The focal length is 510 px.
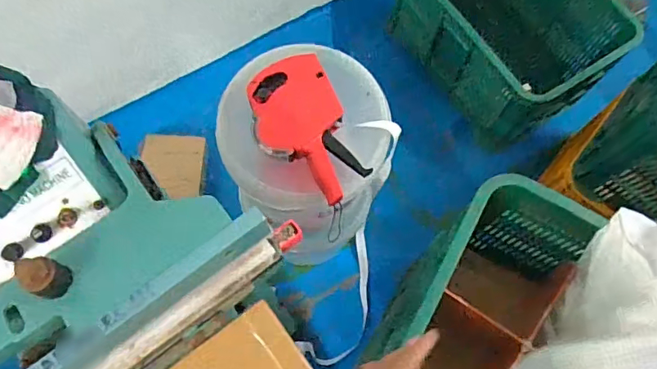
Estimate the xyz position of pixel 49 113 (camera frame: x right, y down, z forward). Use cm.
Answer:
(-27.6, -7.1, 50.6)

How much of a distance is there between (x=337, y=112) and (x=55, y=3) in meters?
0.722

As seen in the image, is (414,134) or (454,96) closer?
(454,96)

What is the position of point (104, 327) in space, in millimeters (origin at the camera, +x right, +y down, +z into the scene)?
(-187, 120, 427)

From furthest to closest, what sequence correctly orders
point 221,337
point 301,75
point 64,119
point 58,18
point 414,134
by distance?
point 414,134 → point 58,18 → point 301,75 → point 221,337 → point 64,119

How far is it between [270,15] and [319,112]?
0.725 metres

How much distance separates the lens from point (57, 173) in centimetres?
50.6

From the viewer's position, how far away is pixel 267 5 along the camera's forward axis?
1341 mm

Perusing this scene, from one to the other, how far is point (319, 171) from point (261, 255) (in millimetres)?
209

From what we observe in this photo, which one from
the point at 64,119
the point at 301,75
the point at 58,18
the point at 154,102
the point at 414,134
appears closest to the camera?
the point at 64,119

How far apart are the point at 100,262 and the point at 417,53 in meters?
1.108

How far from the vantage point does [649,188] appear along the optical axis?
887 mm

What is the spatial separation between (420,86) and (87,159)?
3.462 feet

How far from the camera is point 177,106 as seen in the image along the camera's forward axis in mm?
1317

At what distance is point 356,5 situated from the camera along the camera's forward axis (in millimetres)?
1378

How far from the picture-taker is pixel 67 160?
0.507m

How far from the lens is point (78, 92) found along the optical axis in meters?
1.151

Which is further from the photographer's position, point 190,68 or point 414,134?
point 414,134

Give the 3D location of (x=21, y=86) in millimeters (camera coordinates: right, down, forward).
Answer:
(-301, -96, 501)

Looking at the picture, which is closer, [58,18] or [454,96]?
[58,18]

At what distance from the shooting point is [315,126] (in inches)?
28.53

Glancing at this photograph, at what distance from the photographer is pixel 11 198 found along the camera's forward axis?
18.66 inches

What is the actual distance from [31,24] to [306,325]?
0.875 m
